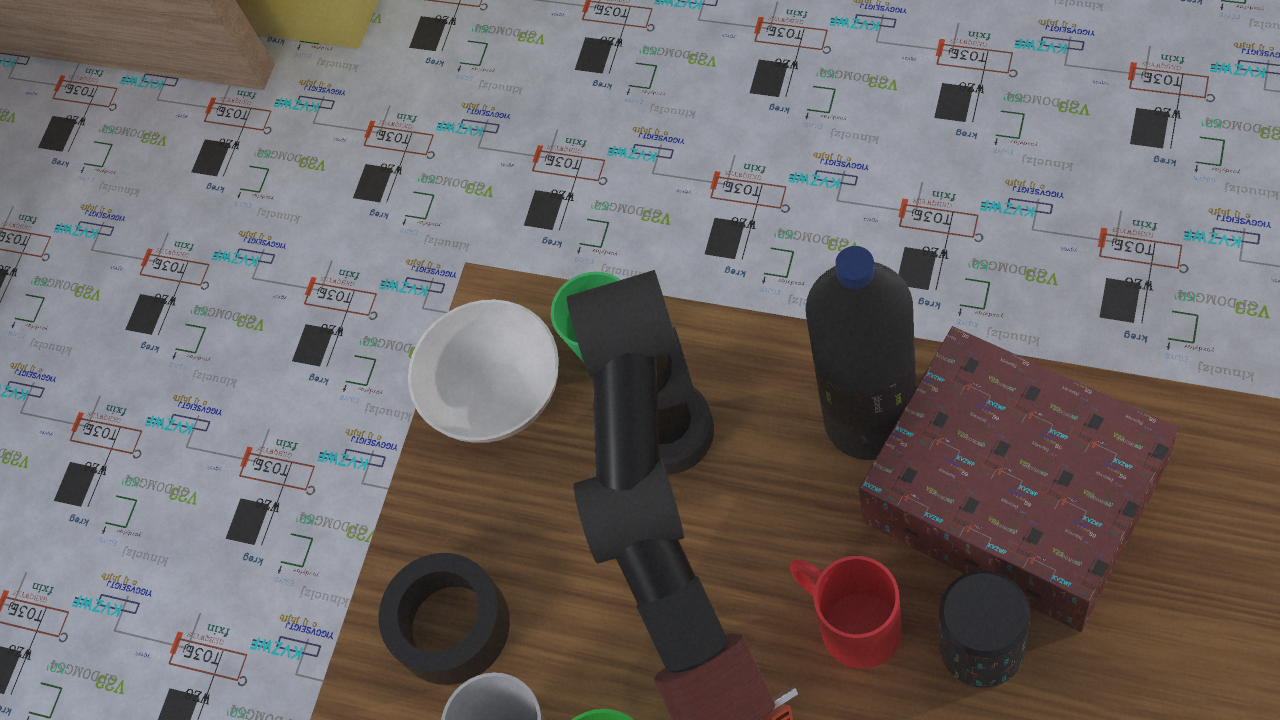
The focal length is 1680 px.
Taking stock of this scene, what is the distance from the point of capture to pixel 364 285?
2.531 m

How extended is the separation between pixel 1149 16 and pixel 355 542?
4.599 ft

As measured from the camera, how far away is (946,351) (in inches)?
59.13

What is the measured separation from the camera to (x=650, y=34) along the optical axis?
264.0 cm

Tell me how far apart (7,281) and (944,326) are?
1456 mm

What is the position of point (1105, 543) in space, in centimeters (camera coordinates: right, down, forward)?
(39.1, 15.4, 140.6)

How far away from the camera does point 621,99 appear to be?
8.520 feet

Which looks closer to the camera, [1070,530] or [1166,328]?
[1070,530]

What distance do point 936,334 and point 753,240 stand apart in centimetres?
30.6

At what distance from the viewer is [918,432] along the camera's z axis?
147.4cm

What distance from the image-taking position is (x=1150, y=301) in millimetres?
2313

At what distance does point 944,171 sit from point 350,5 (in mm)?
972

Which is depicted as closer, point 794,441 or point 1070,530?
point 1070,530

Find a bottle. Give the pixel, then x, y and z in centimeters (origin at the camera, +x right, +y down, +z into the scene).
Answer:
(861,350), at (17.9, -0.8, 135.7)

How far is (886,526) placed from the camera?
151.3 centimetres

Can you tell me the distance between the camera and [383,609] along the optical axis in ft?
5.031

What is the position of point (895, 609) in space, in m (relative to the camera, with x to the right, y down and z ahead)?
(0.214, 0.209, 1.401)

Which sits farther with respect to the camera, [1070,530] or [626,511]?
[1070,530]

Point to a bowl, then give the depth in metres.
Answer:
(483, 371), 1.670 metres
